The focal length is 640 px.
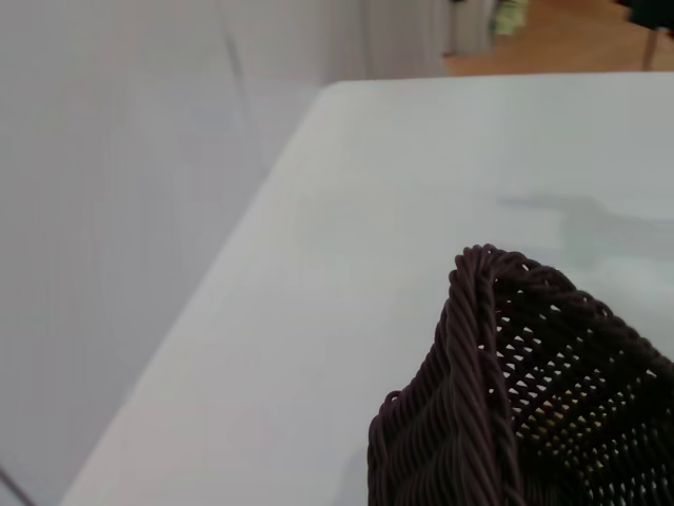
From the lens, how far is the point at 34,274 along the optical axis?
41.3 centimetres

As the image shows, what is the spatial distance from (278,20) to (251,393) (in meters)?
0.43

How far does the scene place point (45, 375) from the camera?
1.427ft

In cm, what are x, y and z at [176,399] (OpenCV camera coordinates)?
(-12.0, 11.2, 50.4)

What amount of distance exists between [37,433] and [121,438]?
0.07 m

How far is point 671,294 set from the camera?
495 mm

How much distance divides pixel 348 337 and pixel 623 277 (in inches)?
8.85

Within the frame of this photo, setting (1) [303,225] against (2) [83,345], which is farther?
(1) [303,225]

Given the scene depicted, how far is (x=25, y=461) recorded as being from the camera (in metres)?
0.42

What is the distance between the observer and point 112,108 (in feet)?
1.53

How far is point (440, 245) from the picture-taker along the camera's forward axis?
0.58 metres

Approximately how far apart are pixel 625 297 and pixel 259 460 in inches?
11.89

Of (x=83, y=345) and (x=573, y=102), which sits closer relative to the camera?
(x=83, y=345)

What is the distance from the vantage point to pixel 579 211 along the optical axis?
0.58 meters

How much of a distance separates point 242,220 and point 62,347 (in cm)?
25.7

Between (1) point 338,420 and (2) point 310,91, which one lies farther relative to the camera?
(2) point 310,91

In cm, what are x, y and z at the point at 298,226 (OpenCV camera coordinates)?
(-3.1, -3.0, 64.1)

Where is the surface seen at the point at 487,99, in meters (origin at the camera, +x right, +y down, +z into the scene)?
(0.184, -0.183, 0.756)

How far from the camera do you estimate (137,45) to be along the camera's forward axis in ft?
1.60

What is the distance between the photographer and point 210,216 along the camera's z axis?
610mm

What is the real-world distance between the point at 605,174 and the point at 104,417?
0.49 meters
